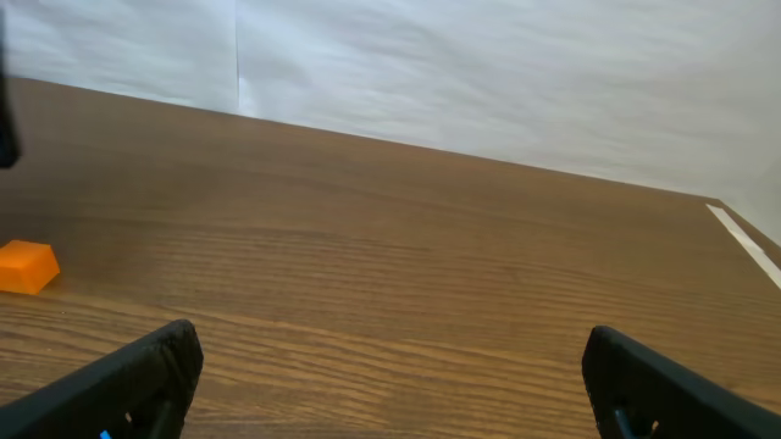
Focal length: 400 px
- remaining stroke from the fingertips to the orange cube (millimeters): 131
